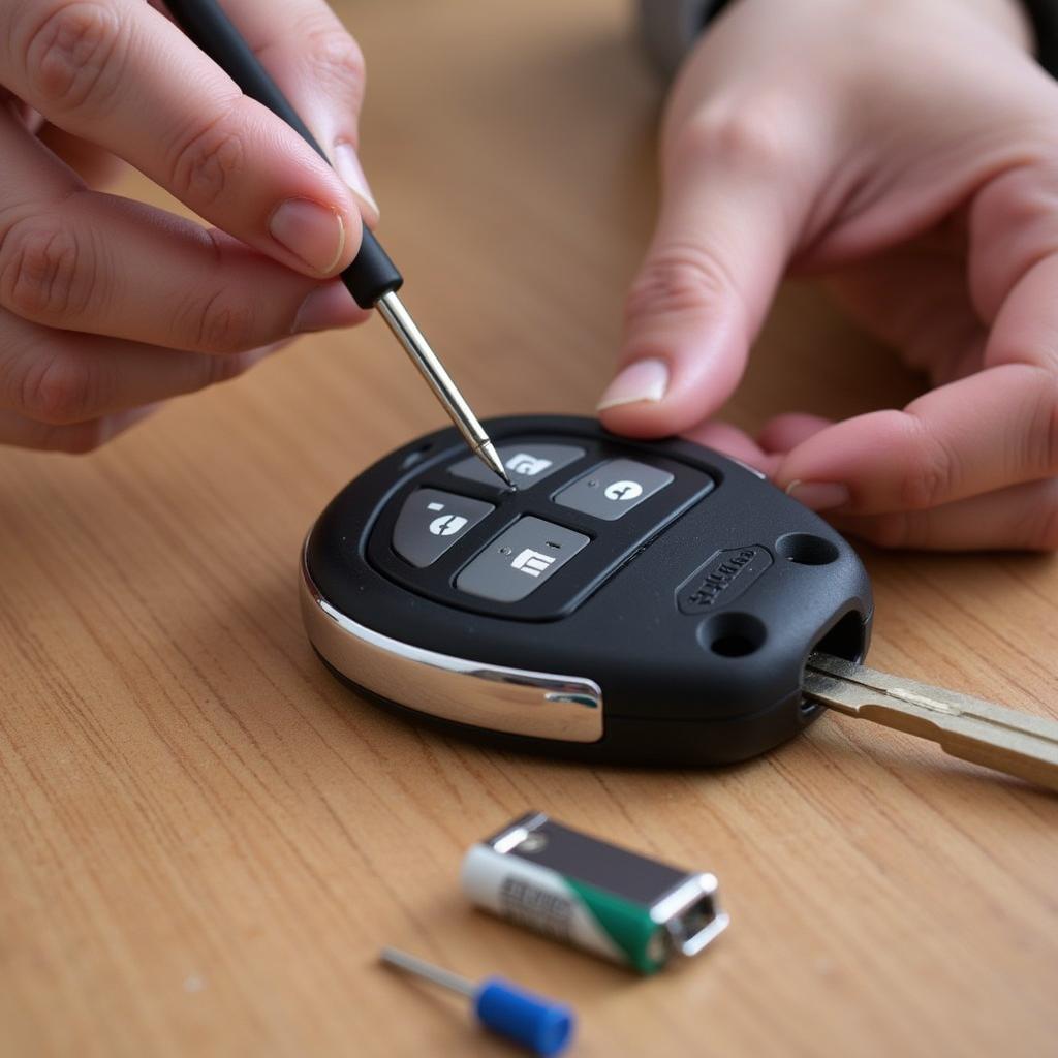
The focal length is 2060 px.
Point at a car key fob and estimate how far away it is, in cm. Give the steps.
Location: (581, 593)
Endpoints: (302, 564), (869, 623)
Apparent size = sqrt((869 - 302)^2 + (623 - 564)^2) = 570 px
Physical size ≈ 6.2 cm
Depth = focal length * physical size / apparent size = 2060 * 6.2 / 570 = 22.4 cm
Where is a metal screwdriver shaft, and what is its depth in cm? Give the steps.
Location: (438, 380)
Endpoints: (383, 296), (510, 486)
Apparent size = sqrt((510 - 383)^2 + (486 - 296)^2) = 229 px
Physical size ≈ 2.8 cm
Depth = focal length * physical size / apparent size = 2060 * 2.8 / 229 = 25.2 cm
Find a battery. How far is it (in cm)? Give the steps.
Location: (593, 894)
Endpoints: (467, 856), (722, 930)
Apparent size = sqrt((722 - 467)^2 + (930 - 856)^2) = 266 px
Physical size ≈ 2.5 cm
Depth = focal length * physical size / apparent size = 2060 * 2.5 / 266 = 19.4 cm
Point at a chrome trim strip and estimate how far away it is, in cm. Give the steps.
Location: (453, 679)
Endpoints: (305, 628), (601, 730)
Apparent size = sqrt((601 - 305)^2 + (730 - 628)^2) = 313 px
Physical size ≈ 3.3 cm
Depth = focal length * physical size / apparent size = 2060 * 3.3 / 313 = 21.7 cm
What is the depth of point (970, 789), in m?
0.210
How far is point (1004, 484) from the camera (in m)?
0.248
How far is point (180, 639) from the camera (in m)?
0.244
